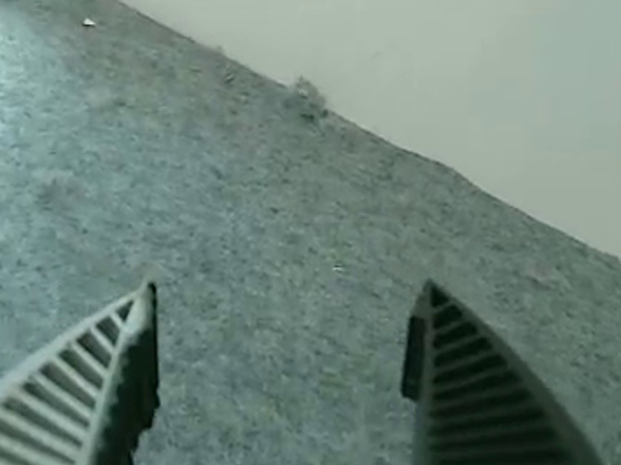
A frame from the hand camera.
If you stretched a string from point (595, 2) straight to point (534, 392), how long would it be, in centimetres? Answer: around 40.7 cm
In this picture, how far from the camera is point (327, 235), in centimetres? Answer: around 41.4 cm
Is point (429, 152) in front of point (534, 392), as seen from the camera? Answer yes or no. Answer: no
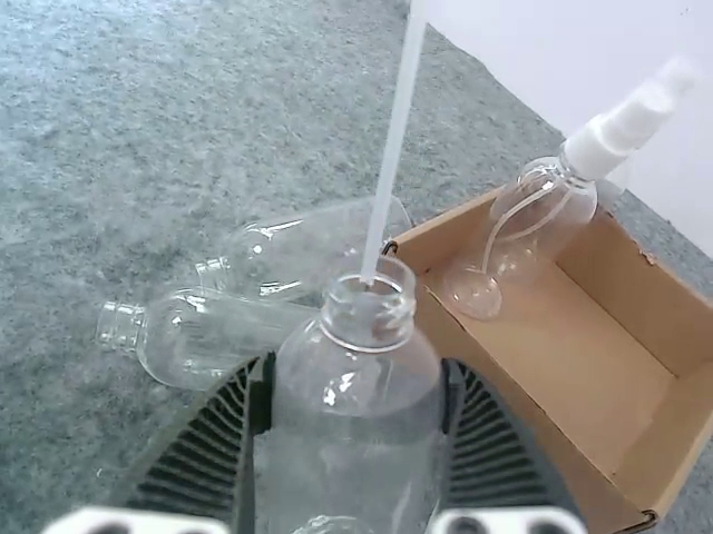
If you stretched a string from point (384, 30) straight to point (44, 62), how long would it be, in centimetres? Answer: around 30.4 cm
In this picture, how far from the camera is point (533, 358), in centimetres? Answer: around 29.0 cm
Is point (300, 235) in front of point (384, 30), as seen from the camera? Answer yes or no. Answer: yes
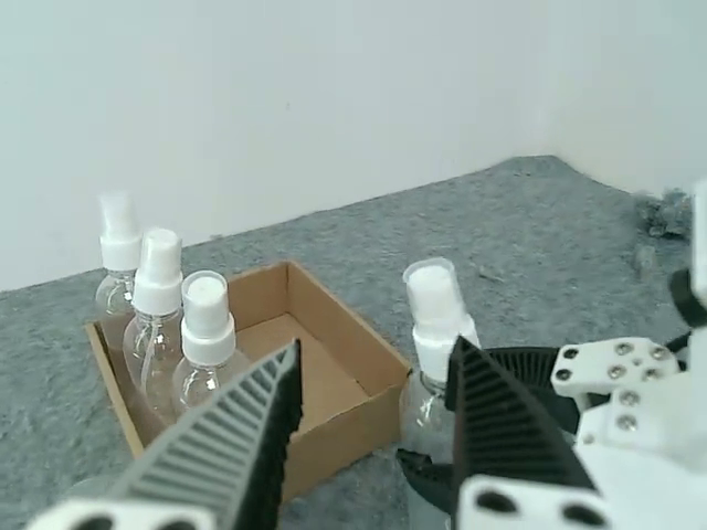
If you stretched a string from point (467, 239) straight to point (560, 516), how long would it be, in centimetres? Answer: around 56.0 cm
In this picture, how far from the camera is point (341, 475), in centimetres? Answer: around 32.8 cm
Is point (210, 51) in front of point (548, 261), as seen from the camera? Answer yes or no. Answer: yes
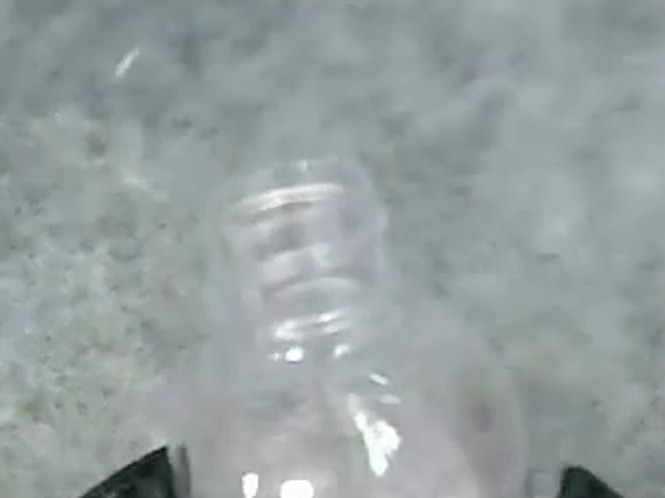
If you stretched a string from point (58, 191) straight to point (169, 159), how long would it be, in centimetres? Answer: around 1.8 cm
In this picture, how far from the camera is point (626, 219), in centimetres? Answer: around 12.2 cm
